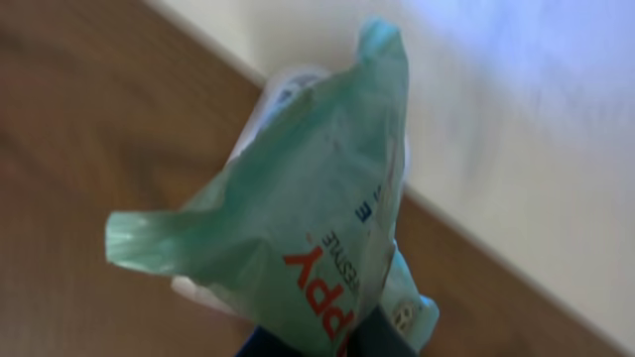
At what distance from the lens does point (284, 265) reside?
6.6 centimetres

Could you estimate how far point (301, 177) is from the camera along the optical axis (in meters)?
0.075

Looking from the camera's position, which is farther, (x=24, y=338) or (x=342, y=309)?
(x=24, y=338)

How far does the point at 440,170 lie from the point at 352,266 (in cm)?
18.8

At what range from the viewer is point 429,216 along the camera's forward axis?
0.289m

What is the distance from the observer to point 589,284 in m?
0.276

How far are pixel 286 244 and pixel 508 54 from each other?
15.2 centimetres

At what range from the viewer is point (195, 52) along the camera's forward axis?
0.751 feet

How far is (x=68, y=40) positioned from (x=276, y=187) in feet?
0.666

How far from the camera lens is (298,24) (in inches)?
7.42

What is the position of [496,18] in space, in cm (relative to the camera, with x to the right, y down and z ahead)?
(8.2, -7.2, 14.4)

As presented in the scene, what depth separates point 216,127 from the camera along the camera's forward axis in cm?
22.1

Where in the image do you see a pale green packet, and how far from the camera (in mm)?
(299, 228), 70 mm

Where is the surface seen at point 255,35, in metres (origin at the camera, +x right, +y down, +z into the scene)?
(-0.038, -0.092, 0.208)

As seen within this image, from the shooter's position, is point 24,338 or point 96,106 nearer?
point 24,338

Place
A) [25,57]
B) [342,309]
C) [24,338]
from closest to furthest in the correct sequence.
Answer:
[342,309] < [24,338] < [25,57]

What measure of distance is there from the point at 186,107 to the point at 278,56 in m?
0.071

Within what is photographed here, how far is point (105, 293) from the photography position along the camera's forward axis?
16.6 cm
